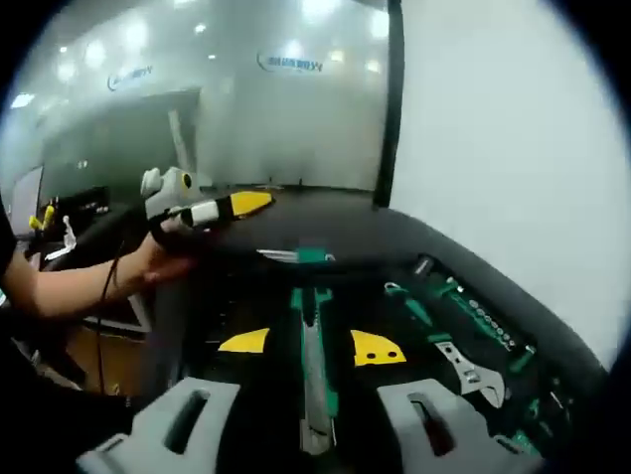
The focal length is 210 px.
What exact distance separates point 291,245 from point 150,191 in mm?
267

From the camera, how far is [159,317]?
16.5 cm

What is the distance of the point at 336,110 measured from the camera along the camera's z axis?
0.704m

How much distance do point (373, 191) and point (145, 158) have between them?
3.164 feet

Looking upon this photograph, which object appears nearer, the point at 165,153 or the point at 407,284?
the point at 407,284

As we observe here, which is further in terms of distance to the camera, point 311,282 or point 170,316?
point 311,282

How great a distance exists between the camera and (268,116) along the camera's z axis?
25.68 inches

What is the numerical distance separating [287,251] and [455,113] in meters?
0.647

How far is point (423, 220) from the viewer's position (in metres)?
0.675

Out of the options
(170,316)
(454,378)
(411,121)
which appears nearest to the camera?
(454,378)

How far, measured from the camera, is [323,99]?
67.3 centimetres

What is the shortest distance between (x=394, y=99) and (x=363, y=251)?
0.728 meters

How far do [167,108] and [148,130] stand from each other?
108 millimetres

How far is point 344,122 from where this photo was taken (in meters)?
0.734

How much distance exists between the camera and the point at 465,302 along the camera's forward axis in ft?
0.720

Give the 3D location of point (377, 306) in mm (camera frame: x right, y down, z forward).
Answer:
(67, 75, 212)

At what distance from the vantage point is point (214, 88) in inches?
21.40

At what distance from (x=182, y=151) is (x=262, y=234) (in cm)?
50.6

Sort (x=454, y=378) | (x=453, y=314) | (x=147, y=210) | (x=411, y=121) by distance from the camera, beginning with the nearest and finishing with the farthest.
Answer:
(x=454, y=378), (x=453, y=314), (x=147, y=210), (x=411, y=121)

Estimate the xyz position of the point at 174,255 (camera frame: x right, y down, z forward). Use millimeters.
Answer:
(-207, 28, 258)

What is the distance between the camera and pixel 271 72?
0.574 m

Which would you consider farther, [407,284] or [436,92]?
[436,92]

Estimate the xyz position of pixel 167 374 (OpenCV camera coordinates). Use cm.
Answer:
(-11.3, 10.5, 10.4)
